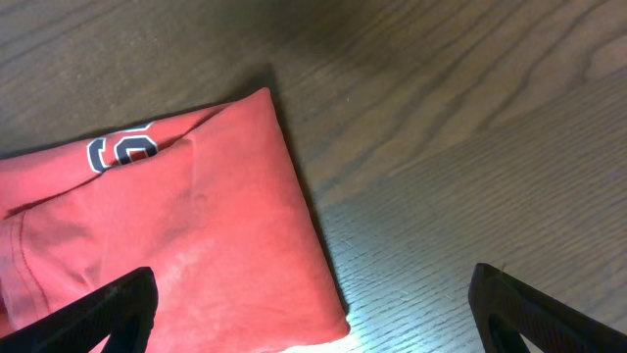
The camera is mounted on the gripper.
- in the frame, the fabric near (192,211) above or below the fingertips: above
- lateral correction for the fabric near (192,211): left
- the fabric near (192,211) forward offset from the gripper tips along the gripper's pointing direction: 0.099 m
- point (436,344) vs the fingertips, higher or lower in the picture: lower
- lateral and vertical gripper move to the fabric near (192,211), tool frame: left 0.074 m, then down 0.032 m
